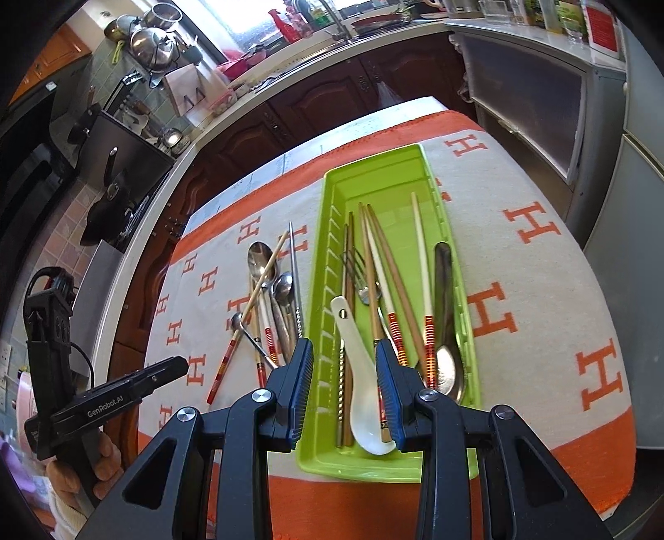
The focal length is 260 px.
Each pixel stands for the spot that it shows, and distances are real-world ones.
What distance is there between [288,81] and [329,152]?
0.583 metres

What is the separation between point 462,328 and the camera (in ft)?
0.503

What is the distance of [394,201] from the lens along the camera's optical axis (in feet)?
0.900

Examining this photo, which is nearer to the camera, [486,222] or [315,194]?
[486,222]

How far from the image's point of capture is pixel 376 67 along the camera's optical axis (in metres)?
0.646

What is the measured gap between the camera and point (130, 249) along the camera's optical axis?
19.47 inches

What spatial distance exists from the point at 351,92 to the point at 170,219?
2.507 feet

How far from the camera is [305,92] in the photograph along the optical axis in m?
0.720

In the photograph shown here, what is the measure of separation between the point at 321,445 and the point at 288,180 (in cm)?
39.9

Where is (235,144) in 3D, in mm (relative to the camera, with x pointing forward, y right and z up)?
(853, -439, 574)

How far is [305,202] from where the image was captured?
1.159 feet

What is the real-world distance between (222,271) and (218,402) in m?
0.203

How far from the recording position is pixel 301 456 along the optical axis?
0.477 feet

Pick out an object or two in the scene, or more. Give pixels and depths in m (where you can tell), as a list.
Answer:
- metal spoon [446, 366]: 0.166 m
- white spoon [361, 374]: 0.180 m
- green utensil tray [423, 166]
- fork [360, 276]: 0.244 m

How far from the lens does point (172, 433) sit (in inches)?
2.17

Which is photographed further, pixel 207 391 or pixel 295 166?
pixel 295 166

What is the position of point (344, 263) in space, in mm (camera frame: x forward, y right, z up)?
(256, 1, 23)

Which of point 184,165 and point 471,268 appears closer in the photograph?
point 471,268
